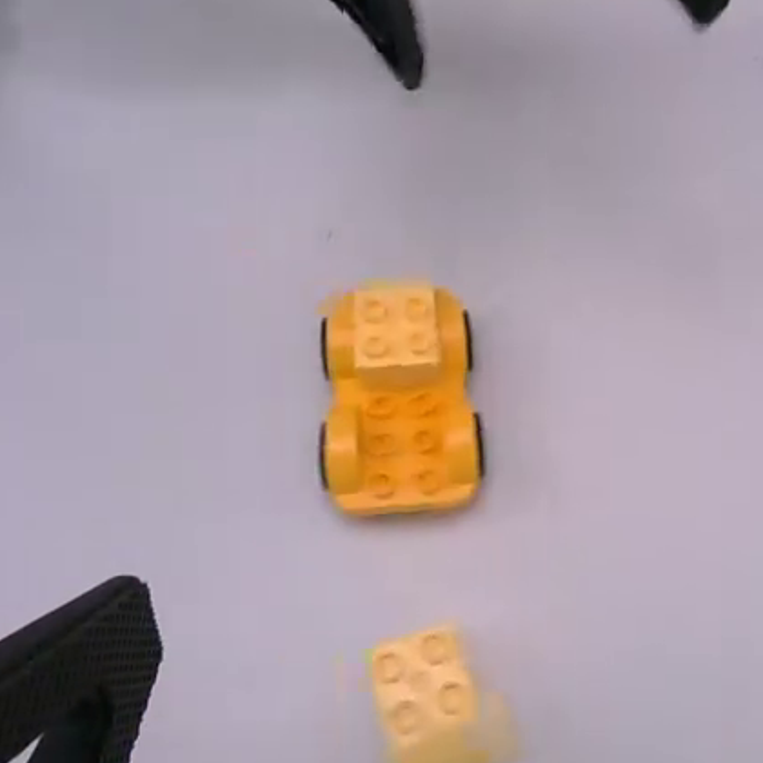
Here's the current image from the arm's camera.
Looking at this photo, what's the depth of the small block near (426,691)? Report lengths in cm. 22.9 centimetres
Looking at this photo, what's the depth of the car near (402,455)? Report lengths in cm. 26.7 centimetres
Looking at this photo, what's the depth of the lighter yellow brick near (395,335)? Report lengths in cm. 27.1 centimetres
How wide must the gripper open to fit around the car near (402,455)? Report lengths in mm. 53 millimetres
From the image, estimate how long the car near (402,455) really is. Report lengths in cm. 8.9 centimetres
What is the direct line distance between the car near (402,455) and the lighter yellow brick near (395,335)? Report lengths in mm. 45 millimetres
